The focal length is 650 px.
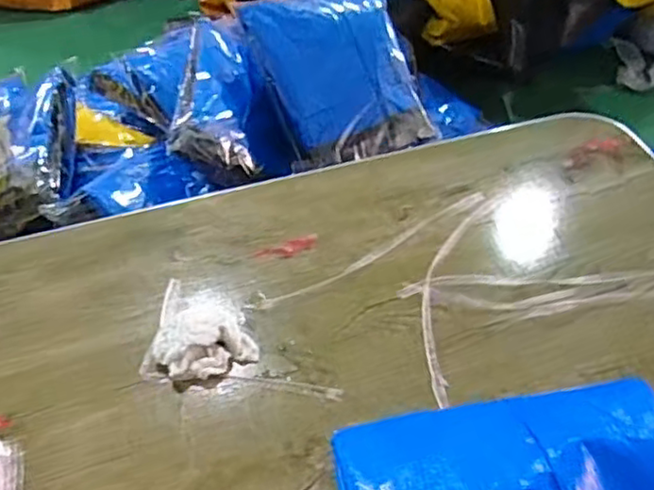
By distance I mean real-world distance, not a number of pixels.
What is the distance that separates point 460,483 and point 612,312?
27.1 cm

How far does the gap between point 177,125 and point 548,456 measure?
72.6 centimetres

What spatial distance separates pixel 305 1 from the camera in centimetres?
105.2

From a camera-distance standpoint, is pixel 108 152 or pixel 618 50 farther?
pixel 618 50

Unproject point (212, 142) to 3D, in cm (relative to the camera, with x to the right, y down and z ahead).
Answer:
(-17.0, -15.0, 96.0)

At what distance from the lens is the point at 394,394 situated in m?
0.55

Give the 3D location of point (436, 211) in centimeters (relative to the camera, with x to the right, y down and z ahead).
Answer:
(11.4, -3.4, 70.0)

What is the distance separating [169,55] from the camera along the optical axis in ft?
3.84

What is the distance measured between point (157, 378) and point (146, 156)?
2.161 feet

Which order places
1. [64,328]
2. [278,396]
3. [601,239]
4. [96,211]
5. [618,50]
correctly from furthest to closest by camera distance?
[618,50] → [96,211] → [601,239] → [64,328] → [278,396]

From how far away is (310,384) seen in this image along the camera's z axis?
561 millimetres

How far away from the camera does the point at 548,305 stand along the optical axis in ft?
2.02

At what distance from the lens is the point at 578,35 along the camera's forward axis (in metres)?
1.68

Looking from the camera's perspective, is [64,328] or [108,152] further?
[108,152]

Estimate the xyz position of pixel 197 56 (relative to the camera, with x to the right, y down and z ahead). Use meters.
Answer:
(-0.209, -0.302, 1.051)

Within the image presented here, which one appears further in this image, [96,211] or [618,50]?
[618,50]

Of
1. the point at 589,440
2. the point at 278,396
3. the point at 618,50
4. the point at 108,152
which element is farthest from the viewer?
the point at 618,50

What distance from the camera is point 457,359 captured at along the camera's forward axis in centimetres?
58.0

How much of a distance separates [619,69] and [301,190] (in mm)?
1291

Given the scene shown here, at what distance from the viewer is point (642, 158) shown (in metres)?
0.76

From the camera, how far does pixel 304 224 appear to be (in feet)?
2.29

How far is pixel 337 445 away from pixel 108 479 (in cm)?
19.4

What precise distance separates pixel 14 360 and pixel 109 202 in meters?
0.45
